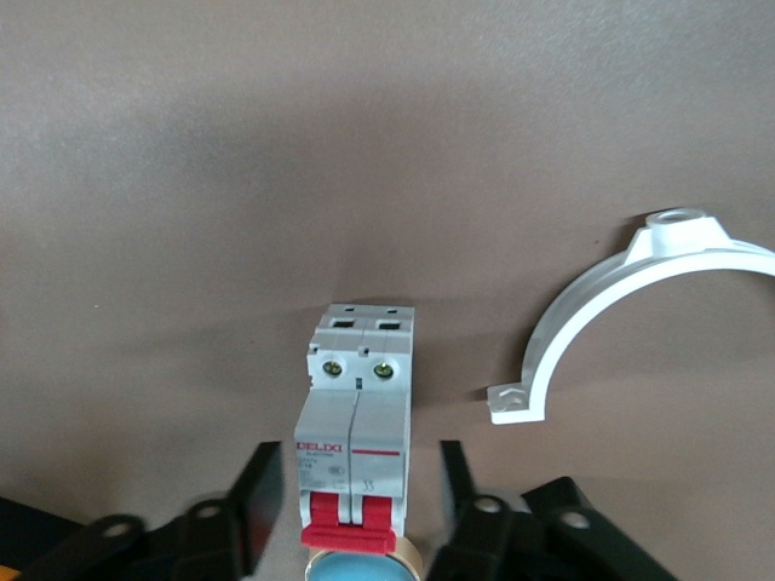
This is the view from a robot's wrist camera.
Before I do anything, I need to know how wide the breaker at (351,435) is.
3.6 centimeters
how long is the thing, the breaker at (351,435)
8.8 centimeters
